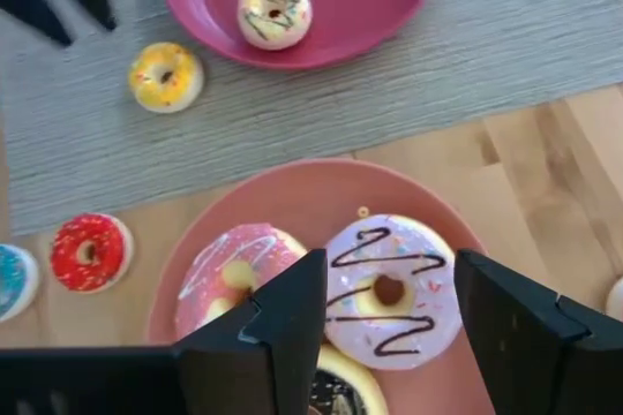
To grab the orange-red donut near (91,255) from the side while staying clear of the pink-frosted donut near (253,253), approach from its right or left side, camera's view?

left

Sliding the camera sideways to get the orange-red donut near (91,255) out of the shot quickest, which way should it move, right or left?

right

